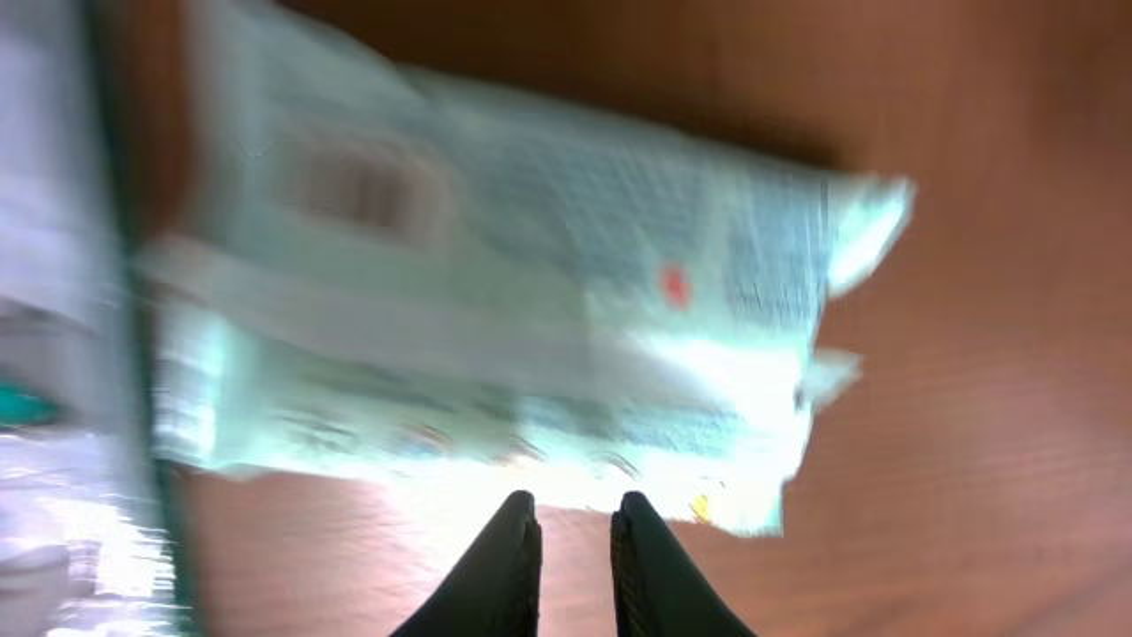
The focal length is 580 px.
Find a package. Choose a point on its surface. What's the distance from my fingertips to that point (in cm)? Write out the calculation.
Where the fingertips would meet: pixel (564, 522), depth ≈ 9.5 cm
Package: pixel (489, 264), depth ≈ 12.2 cm
Ahead = object depth − fingertip depth = 12.2 − 9.5 = 2.7 cm
Right of the fingertips ≈ -1.6 cm
Down from the fingertips ≈ -4.5 cm
Distance = √(ahead² + right² + down²) = √(2.7² + (-1.6)² + (-4.5)²) = 5.5 cm
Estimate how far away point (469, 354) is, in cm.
12.8
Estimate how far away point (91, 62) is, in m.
0.096
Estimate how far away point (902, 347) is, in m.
0.153
